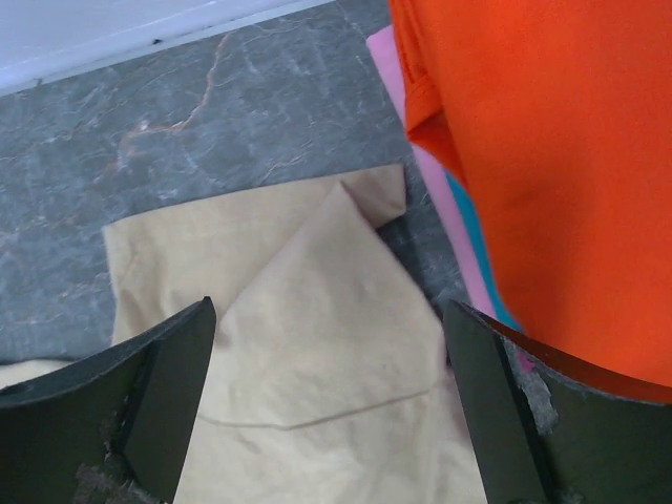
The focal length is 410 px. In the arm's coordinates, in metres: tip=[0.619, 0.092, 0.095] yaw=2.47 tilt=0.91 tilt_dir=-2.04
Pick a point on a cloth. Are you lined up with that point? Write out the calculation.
Cloth: pixel (542, 100)
Going straight down, the gripper lands at: (364, 293)
Offset right in the picture ≈ 0.071 m
Offset up in the picture ≈ 0.067 m
Picture right, in the arm's axes = (cos(yaw), sin(yaw)) = (cos(2.47), sin(2.47)) = (-0.783, 0.622)
Picture up, in the arm's axes = (-sin(yaw), cos(yaw)) = (-0.622, -0.783)
Move = offset right × picture right + offset up × picture up = 0.071 × (-0.783, 0.622) + 0.067 × (-0.622, -0.783) = (-0.097, -0.008) m
New position = tip + move = (0.619, 0.092) + (-0.097, -0.008) = (0.522, 0.084) m
Distance to move = √((-0.097)² + (-0.008)²) = 0.097 m
Lined up (within 0.02 m)? 0.097 ≥ 0.02, so no
